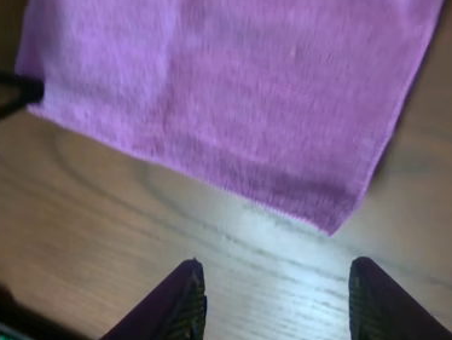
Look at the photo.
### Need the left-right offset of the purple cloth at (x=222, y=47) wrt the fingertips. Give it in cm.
left: 3.2

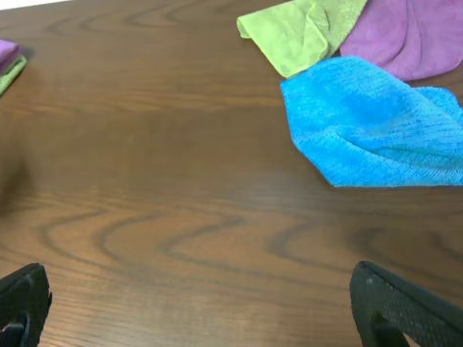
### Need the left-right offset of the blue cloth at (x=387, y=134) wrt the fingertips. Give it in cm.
right: 22.7

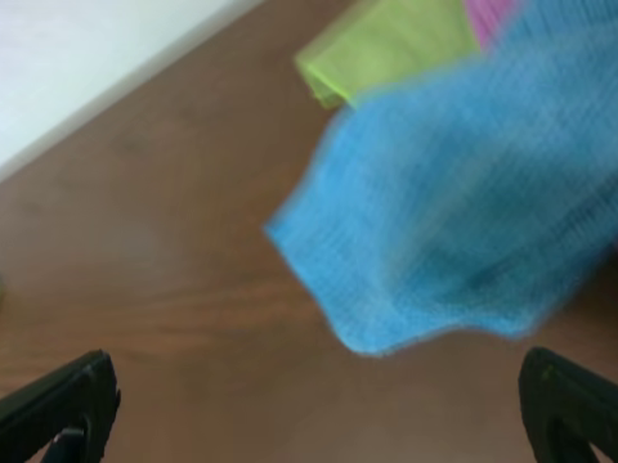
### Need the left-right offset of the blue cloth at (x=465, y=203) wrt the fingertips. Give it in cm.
right: 7.1

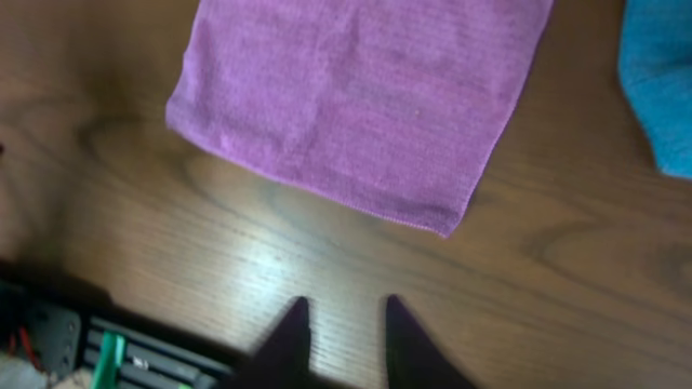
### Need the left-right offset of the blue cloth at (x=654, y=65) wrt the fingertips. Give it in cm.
right: 22.6

